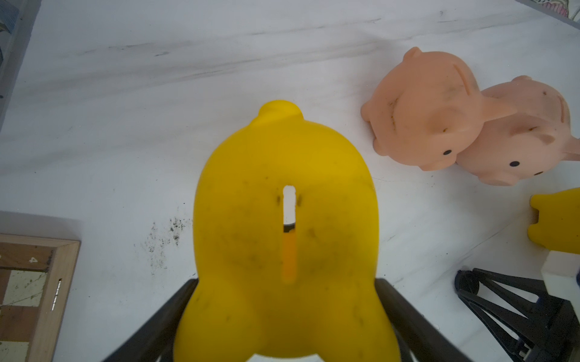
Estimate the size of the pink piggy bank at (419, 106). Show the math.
True size ~ 10.5 cm
Edges: (385, 76), (465, 147)
Apparent size = sqrt((465 - 385)**2 + (147 - 76)**2) = 107 px
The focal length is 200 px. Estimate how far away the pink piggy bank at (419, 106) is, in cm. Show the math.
Depth = focal length * true size / apparent size = 200 * 10.5 / 107 = 19.6 cm
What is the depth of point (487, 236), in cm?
30.2
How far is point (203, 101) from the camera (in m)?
0.236
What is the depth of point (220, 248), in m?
0.075
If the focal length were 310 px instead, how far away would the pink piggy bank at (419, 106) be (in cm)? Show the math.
Depth = focal length * true size / apparent size = 310 * 10.5 / 107 = 30.4 cm
